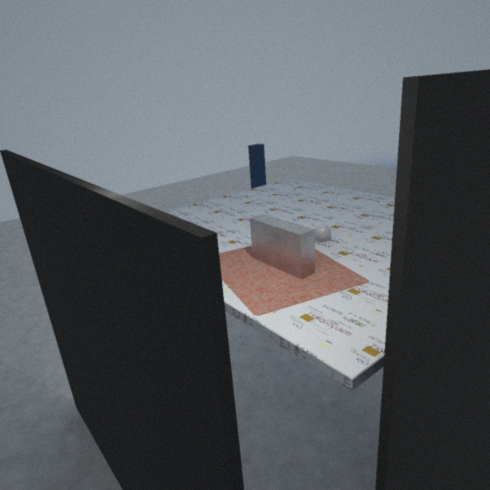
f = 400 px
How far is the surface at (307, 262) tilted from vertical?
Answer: about 0°
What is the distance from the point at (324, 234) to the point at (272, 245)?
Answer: about 241 millimeters
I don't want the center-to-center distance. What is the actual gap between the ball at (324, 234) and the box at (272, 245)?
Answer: about 173 millimeters
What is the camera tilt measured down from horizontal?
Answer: about 22°
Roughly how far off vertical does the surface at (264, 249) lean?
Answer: about 0°
